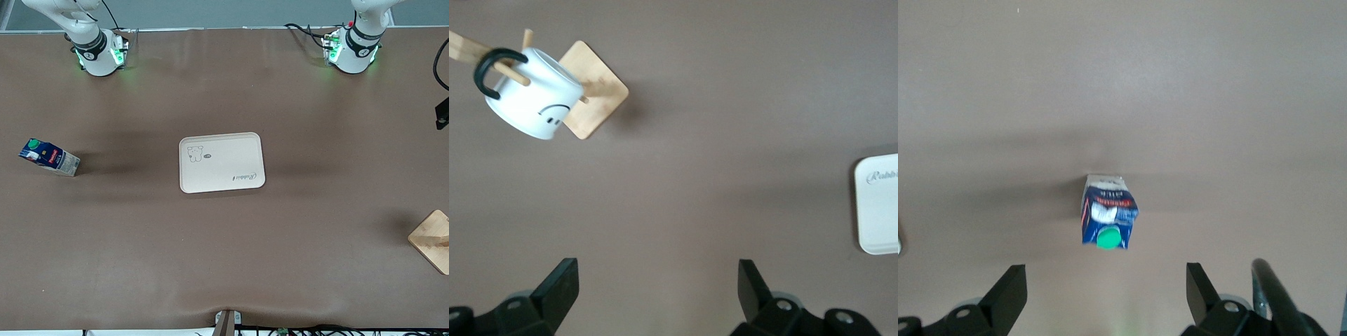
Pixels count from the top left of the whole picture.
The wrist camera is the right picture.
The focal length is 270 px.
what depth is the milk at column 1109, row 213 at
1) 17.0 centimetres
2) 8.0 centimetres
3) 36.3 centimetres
3
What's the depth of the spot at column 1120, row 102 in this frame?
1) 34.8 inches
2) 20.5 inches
2
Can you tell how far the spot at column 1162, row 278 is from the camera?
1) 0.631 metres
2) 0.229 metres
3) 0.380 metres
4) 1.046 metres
1
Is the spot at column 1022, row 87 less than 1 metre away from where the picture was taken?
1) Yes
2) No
1
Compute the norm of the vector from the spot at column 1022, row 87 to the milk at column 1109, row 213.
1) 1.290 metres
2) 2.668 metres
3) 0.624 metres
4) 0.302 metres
4
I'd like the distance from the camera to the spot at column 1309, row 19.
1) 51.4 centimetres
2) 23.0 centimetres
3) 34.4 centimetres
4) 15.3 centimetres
1
